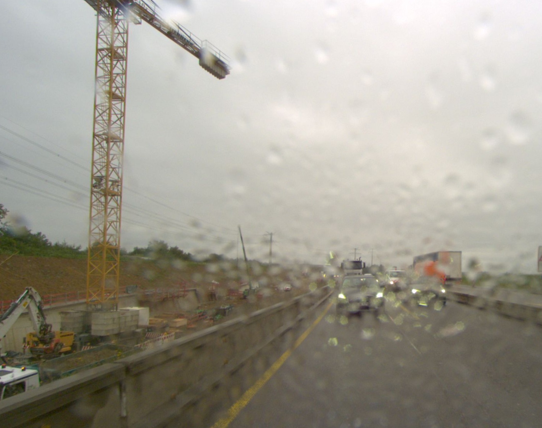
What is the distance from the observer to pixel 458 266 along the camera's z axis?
32107 mm

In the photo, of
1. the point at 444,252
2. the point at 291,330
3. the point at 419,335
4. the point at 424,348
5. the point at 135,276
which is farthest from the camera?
the point at 135,276

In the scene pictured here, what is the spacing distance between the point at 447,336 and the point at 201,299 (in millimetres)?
73842

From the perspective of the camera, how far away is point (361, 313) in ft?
39.2

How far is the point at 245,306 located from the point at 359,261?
2847 cm

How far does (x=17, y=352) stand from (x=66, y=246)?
42117 mm

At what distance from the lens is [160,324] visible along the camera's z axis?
132ft

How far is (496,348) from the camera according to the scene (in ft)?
20.8

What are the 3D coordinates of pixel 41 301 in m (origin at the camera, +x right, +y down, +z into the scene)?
(-13.93, 5.82, 25.90)

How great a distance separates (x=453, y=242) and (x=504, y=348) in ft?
96.8

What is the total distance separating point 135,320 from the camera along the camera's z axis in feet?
118

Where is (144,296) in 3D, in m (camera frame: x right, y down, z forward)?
(-18.22, 12.85, 58.46)

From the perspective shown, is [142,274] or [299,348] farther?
[142,274]

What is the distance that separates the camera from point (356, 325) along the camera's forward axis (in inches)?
420

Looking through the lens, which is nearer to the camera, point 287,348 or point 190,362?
point 190,362

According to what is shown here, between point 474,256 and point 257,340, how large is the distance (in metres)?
32.3

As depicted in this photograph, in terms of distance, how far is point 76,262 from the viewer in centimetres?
6279

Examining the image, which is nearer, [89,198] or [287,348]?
[287,348]

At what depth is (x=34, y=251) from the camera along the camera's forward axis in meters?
59.7

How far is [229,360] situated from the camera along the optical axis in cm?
551

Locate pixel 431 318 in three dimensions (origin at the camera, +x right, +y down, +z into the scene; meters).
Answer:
(5.73, 3.63, 11.22)

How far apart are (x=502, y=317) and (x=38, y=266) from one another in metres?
58.6

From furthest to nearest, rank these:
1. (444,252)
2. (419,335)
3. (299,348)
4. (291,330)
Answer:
(444,252), (291,330), (419,335), (299,348)
